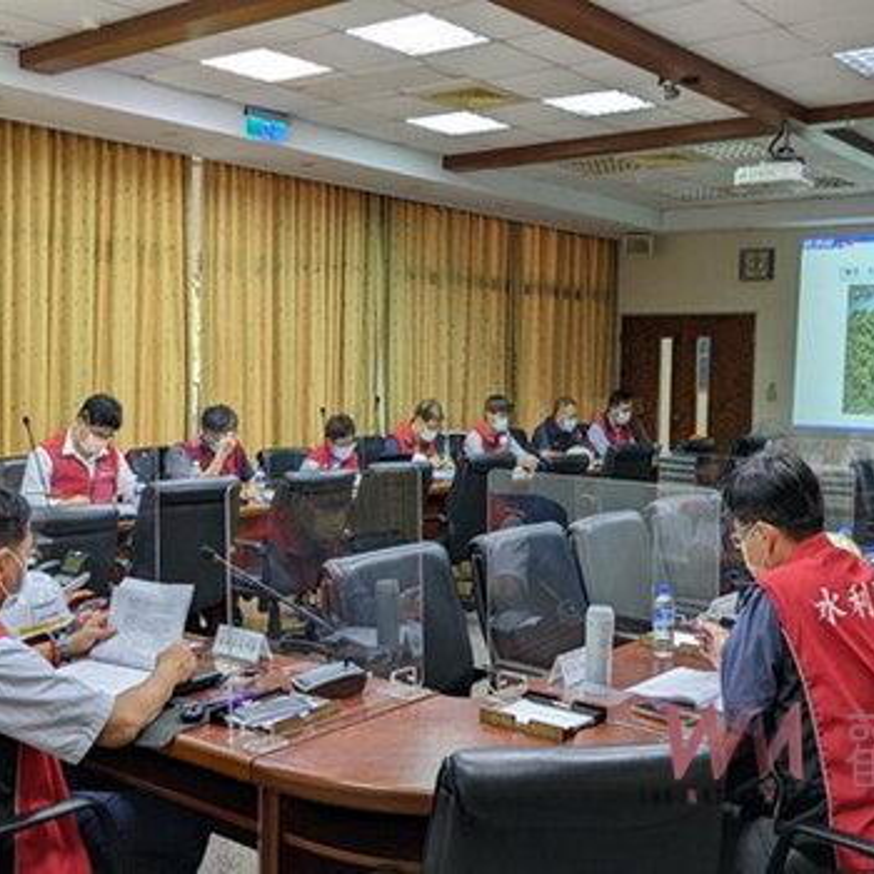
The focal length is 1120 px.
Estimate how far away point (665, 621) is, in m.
3.10
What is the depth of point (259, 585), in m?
2.92
